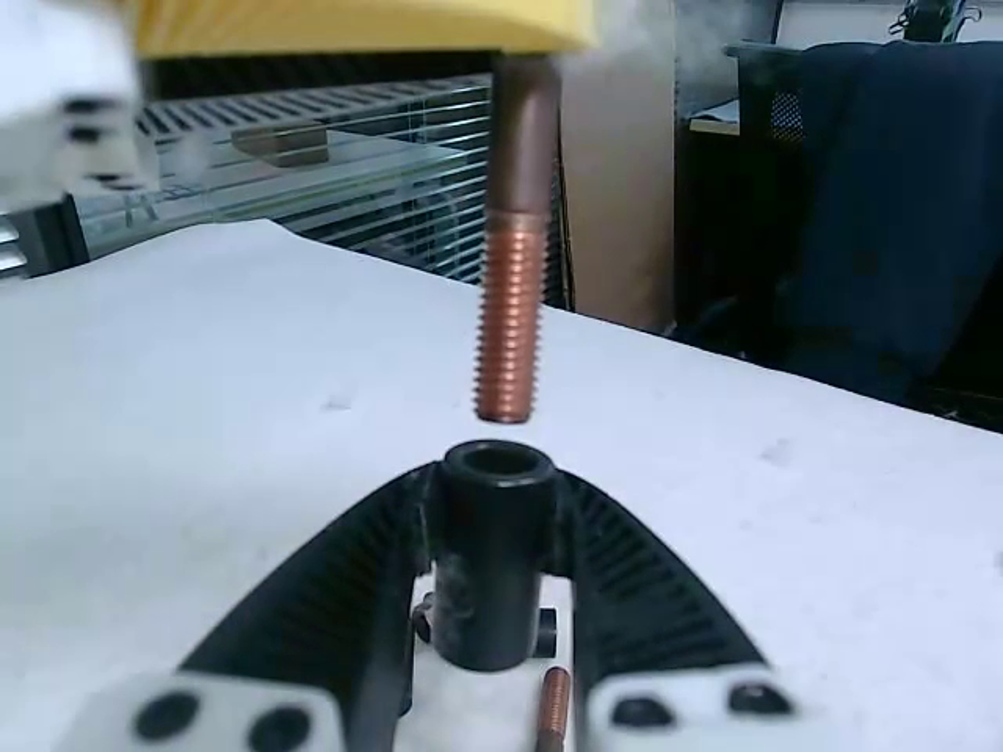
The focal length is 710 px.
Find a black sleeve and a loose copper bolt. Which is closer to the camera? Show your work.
Black sleeve: at (494, 524), depth ≈ 12.0 cm
Loose copper bolt: at (552, 715), depth ≈ 21.7 cm
Compare the depths: 12.0 < 21.7
Closer: black sleeve
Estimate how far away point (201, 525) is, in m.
0.30
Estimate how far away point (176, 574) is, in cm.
27.8
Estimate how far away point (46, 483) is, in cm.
32.2
